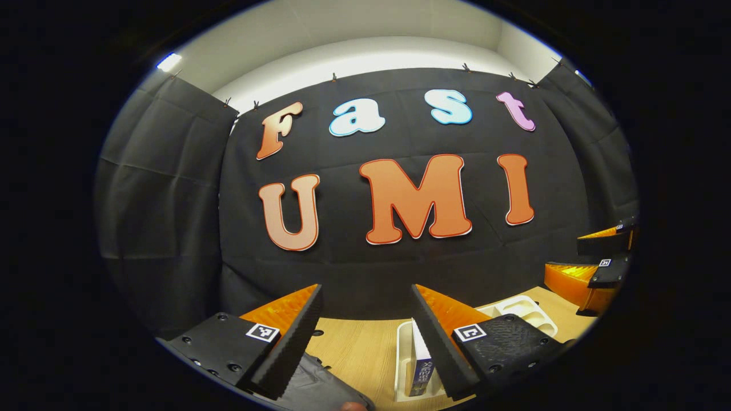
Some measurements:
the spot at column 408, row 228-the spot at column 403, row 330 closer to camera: spot at column 403, row 330
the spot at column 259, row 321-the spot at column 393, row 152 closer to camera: spot at column 259, row 321
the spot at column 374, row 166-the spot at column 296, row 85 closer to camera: spot at column 374, row 166
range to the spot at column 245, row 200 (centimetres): 77.9
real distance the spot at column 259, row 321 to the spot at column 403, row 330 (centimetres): 39.1
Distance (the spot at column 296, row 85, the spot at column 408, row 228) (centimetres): 108.5
